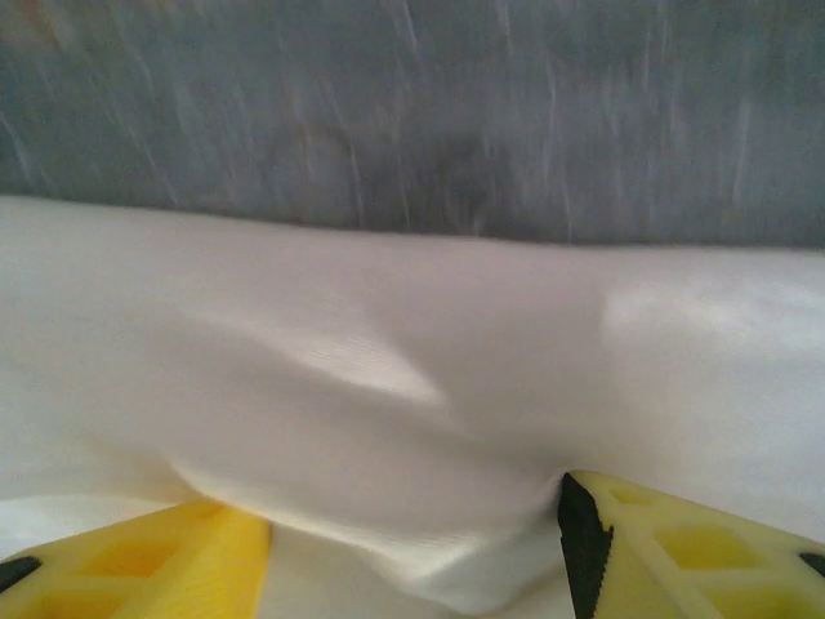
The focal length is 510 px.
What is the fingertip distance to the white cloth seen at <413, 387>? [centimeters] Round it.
The white cloth seen at <413, 387> is 2 cm away.

